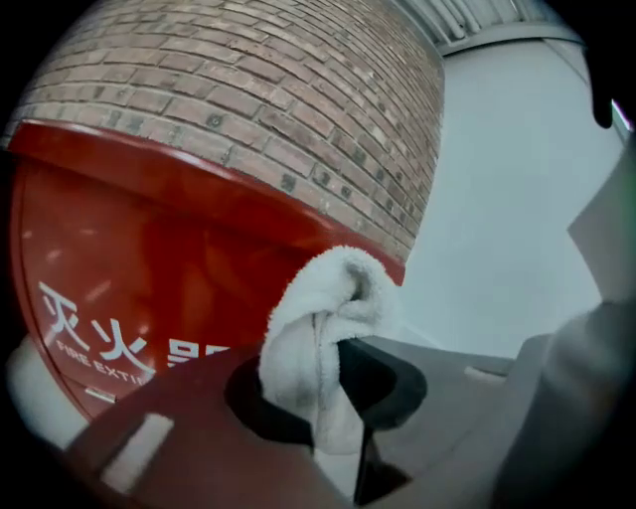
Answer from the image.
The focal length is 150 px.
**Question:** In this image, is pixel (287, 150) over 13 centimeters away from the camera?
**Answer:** Yes

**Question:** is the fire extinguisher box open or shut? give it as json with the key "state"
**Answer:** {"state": "shut"}

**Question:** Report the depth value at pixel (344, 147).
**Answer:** 35.0 centimeters

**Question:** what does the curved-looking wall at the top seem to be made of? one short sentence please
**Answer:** it seems to be made of bricks with mortar between them.

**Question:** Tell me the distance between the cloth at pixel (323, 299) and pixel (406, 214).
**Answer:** 60.3 centimeters

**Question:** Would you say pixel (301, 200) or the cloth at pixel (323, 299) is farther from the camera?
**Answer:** Pixel (301, 200)

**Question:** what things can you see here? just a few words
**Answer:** white cloth, red fire extinguisher box, brick wall, dark gripper parts

